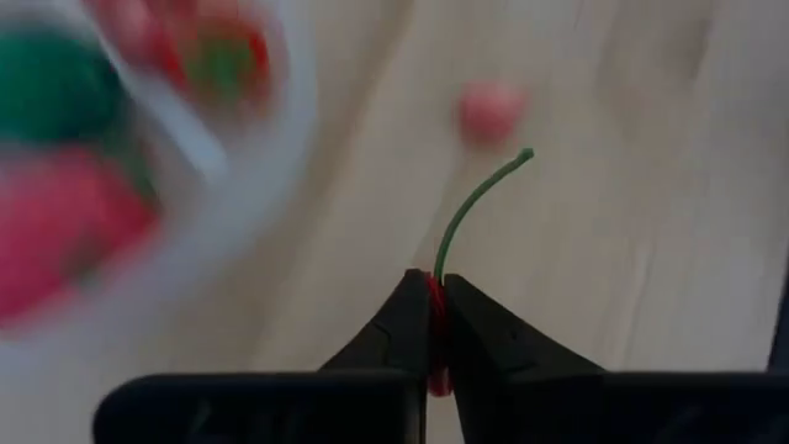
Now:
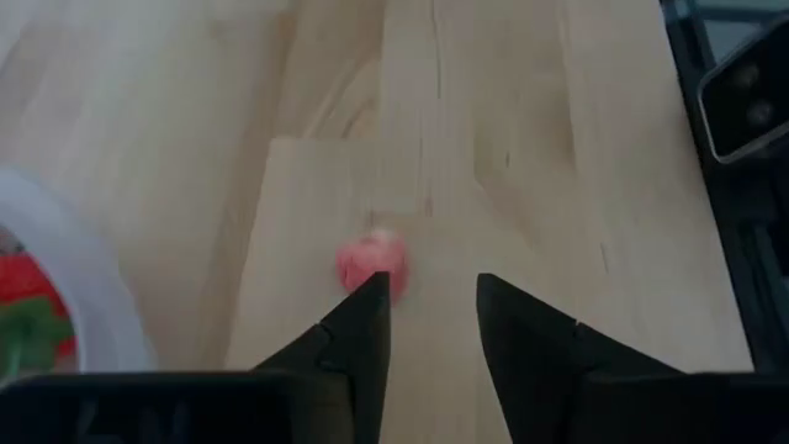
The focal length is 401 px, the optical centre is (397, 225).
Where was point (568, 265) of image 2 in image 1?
[664, 152]
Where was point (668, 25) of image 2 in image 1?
out of view
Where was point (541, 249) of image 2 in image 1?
[644, 130]
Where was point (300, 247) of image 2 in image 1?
[426, 56]
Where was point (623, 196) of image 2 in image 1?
[743, 109]
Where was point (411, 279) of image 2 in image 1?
[517, 116]
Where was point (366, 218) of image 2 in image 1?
[493, 50]
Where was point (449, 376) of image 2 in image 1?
[525, 205]
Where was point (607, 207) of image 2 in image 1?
[722, 114]
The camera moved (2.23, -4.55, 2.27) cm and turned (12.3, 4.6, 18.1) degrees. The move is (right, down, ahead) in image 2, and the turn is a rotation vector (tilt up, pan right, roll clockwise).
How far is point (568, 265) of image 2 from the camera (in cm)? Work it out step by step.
Match in image 1: (664, 152)
Lens distortion: small
With the camera's turn undone = (664, 152) rotated by (-12.3, -4.6, -18.1) degrees = (592, 171)
Shift in y = 171 - 265 = -94 px
Pixels from centre = 171 - 225 = -54 px
Depth = (focal length * move down - pixels from centre * move ahead) / shift = (401 * (-4.55) - (-54) * 2.27) / (-94) = (-1824.55 - (-122.58)) / (-94) = -1701.97 / (-94) = 18.1 cm
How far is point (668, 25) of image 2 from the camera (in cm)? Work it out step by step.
Match in image 1: out of view, so can't triangulate
Depth by eye ~ 24.0 cm
